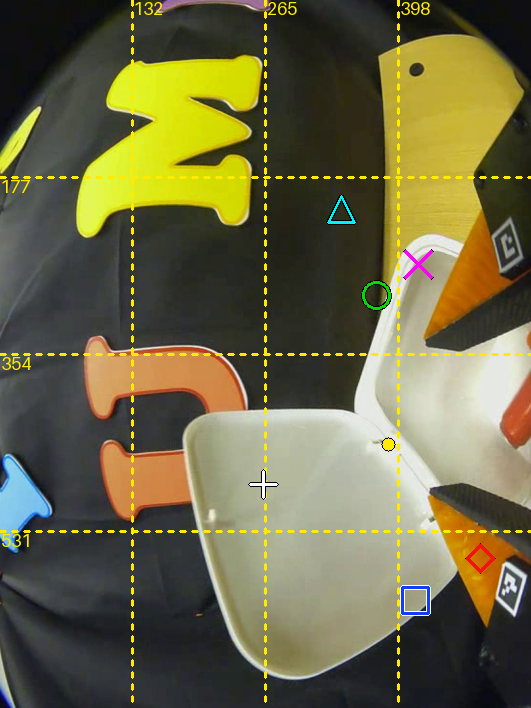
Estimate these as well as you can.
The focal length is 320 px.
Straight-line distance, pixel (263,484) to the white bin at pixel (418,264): 20.9 centimeters.
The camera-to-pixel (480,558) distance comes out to 6.3 centimeters.
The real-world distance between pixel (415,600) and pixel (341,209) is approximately 53.2 centimeters.
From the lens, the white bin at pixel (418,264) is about 20.9 centimeters away.
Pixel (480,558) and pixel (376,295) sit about 55.4 centimeters from each other.
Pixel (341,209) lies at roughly 47.4 centimeters from the camera.
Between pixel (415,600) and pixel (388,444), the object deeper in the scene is pixel (388,444).
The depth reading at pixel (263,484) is 17.7 centimeters.
